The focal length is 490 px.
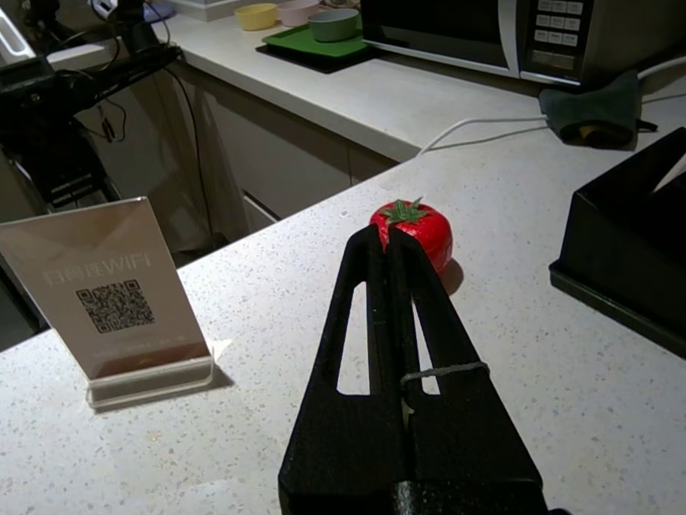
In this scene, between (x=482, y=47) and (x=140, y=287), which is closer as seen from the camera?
(x=140, y=287)

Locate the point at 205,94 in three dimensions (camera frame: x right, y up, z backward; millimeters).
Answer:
(-355, 422, -1276)

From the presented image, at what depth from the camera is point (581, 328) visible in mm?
387

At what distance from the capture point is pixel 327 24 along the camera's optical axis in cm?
100.8

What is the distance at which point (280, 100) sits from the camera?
0.923m

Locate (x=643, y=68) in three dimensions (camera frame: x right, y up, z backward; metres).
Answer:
(0.436, 0.274, -0.713)

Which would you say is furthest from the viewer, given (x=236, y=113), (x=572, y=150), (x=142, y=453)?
(x=236, y=113)

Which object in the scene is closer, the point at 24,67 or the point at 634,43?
the point at 634,43

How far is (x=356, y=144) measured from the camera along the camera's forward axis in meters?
0.806

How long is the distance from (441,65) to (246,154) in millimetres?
559

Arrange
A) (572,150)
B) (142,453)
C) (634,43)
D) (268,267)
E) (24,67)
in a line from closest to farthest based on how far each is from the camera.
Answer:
(142,453) → (268,267) → (572,150) → (634,43) → (24,67)

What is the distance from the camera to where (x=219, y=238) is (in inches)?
70.82

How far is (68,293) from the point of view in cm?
33.8

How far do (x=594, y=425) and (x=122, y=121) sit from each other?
1544mm

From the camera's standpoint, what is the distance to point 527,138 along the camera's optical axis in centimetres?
63.5

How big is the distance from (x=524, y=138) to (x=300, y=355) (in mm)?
429

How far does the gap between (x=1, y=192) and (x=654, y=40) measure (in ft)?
5.333

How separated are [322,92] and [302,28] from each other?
1.215 feet

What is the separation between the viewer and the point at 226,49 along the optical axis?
3.835 feet

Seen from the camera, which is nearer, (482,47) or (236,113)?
(482,47)

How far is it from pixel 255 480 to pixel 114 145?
1475mm

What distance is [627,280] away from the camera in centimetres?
36.4

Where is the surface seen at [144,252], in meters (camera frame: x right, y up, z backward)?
(-0.134, 0.004, -0.330)
